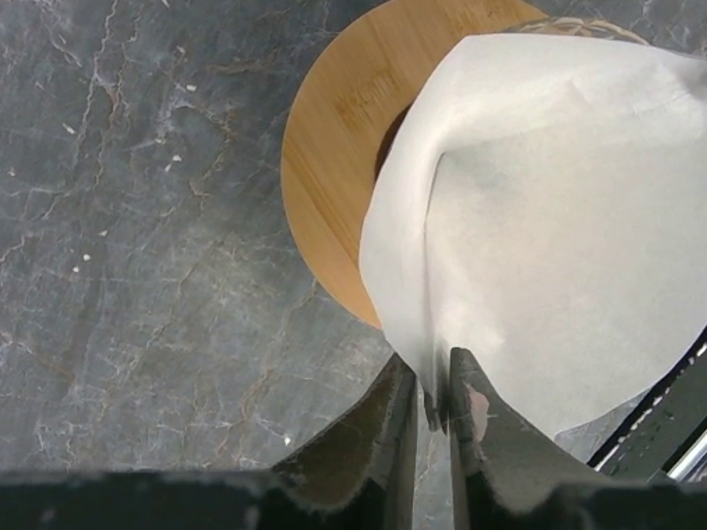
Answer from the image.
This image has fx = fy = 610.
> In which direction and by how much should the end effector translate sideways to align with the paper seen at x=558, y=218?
31 mm right
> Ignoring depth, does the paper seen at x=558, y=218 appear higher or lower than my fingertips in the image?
higher
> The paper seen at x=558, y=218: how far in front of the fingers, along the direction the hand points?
24 mm
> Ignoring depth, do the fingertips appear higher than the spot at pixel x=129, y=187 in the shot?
no
